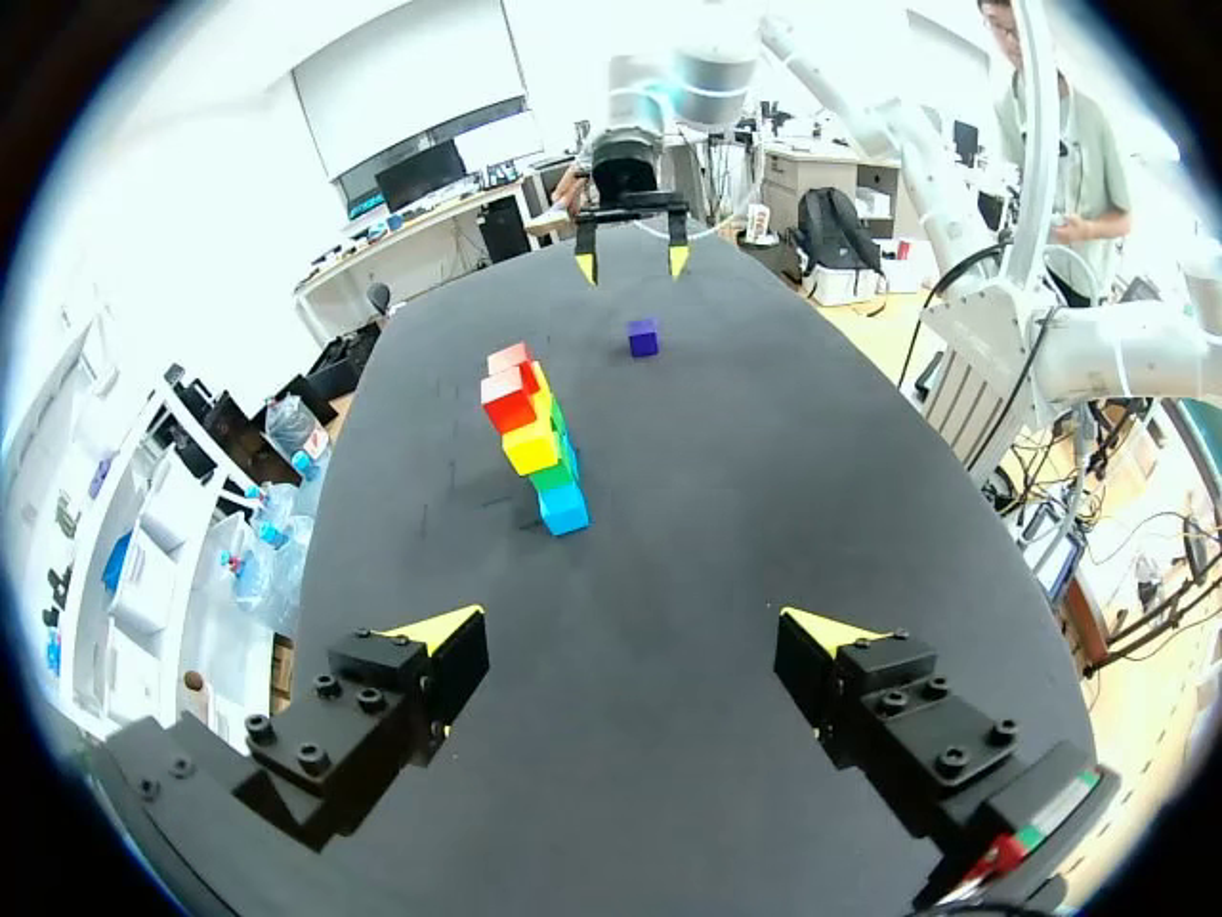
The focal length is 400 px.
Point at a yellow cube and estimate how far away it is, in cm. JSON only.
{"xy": [531, 447], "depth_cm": 26.7}
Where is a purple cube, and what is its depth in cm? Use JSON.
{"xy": [642, 333], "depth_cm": 42.3}
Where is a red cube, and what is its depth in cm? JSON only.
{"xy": [503, 392], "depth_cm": 25.5}
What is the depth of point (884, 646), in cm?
6.9
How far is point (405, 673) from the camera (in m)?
0.061
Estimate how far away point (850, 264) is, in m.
1.562
